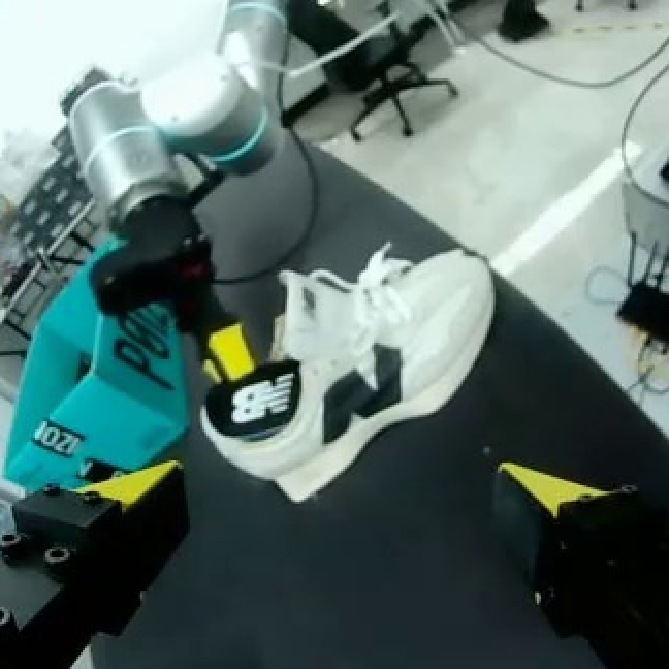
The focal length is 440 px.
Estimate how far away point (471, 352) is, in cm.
36.1
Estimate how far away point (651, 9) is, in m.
1.736
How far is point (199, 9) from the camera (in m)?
2.434
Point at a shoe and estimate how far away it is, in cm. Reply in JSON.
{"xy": [378, 345], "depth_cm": 35.1}
